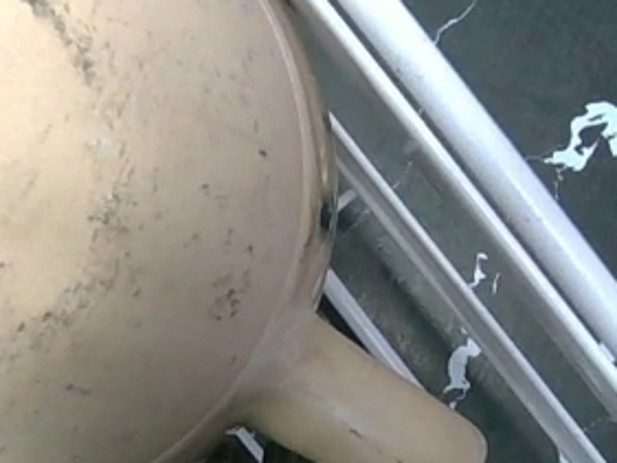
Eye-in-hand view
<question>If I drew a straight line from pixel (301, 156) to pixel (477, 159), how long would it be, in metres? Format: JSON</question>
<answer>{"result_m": 0.026}</answer>
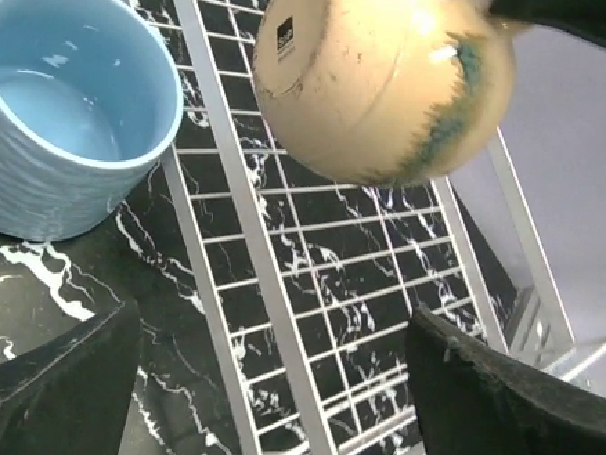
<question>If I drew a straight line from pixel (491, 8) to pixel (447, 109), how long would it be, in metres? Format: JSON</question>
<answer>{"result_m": 0.039}</answer>
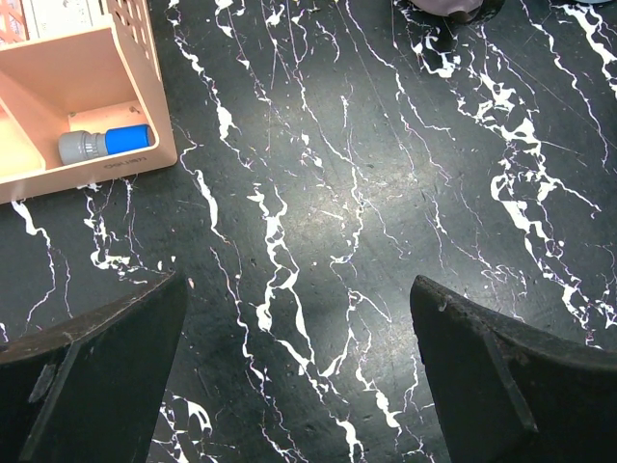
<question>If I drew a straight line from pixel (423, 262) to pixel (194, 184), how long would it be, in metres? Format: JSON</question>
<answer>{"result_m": 0.194}</answer>
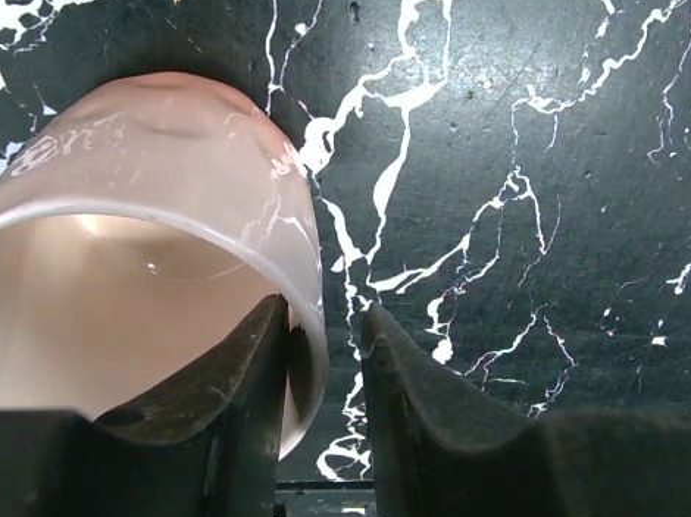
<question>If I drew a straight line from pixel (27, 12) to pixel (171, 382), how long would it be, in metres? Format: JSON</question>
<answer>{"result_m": 0.130}</answer>
